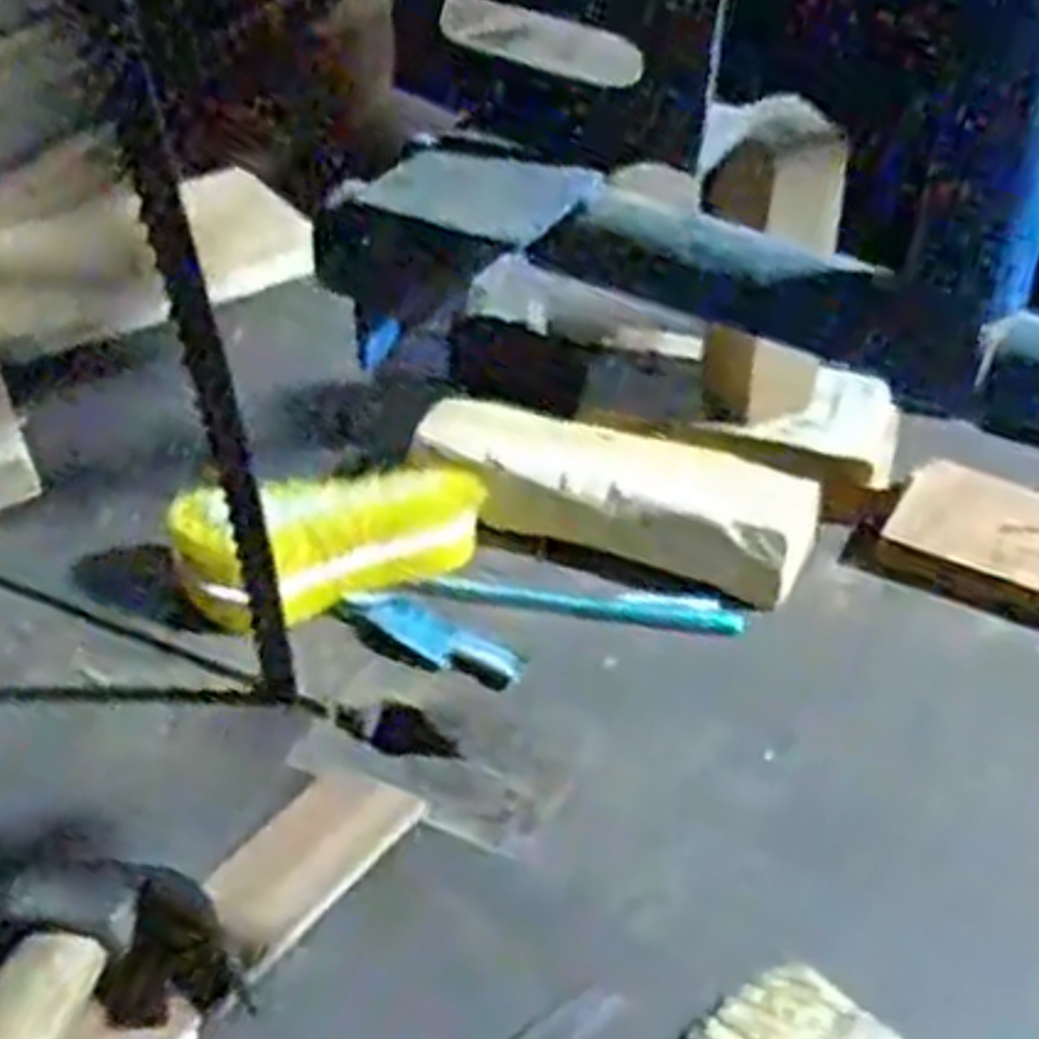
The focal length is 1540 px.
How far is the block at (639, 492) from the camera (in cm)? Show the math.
Endpoints: (413, 433), (810, 552)
Actual size: about 18.2 cm
Size in pixels = sqrt((810 - 413)^2 + (552 - 433)^2) = 414 px
Distance from the camera = focal length * actual size / size in pixels = 1540 * 18.2 / 414 = 67.7 cm
